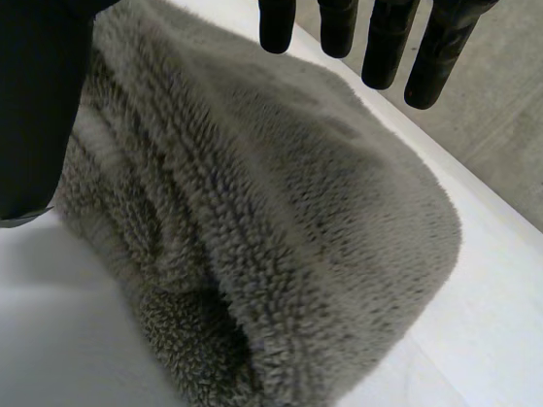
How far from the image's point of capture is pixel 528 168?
0.612 meters

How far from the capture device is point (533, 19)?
59.5 centimetres

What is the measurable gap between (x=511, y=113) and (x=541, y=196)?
0.141 metres

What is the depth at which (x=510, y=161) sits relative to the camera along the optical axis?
62.8 cm

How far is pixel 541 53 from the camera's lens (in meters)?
0.592

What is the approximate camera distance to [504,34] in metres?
0.620

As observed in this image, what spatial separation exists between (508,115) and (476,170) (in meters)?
0.100

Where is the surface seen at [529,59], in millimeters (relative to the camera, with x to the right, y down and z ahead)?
(406, -226, 601)

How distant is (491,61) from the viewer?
63.5 cm

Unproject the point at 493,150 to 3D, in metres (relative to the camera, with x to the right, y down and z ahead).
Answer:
(0.371, -0.089, 0.642)

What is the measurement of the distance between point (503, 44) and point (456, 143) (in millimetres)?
172

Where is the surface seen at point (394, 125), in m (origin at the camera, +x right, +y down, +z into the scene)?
(0.201, -0.127, 0.628)

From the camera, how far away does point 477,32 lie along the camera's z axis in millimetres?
644

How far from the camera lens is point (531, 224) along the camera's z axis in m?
0.606

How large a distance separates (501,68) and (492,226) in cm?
33.5

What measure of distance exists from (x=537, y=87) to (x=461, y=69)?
0.120 metres

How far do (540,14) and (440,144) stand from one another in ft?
0.786

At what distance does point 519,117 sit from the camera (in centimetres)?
61.6
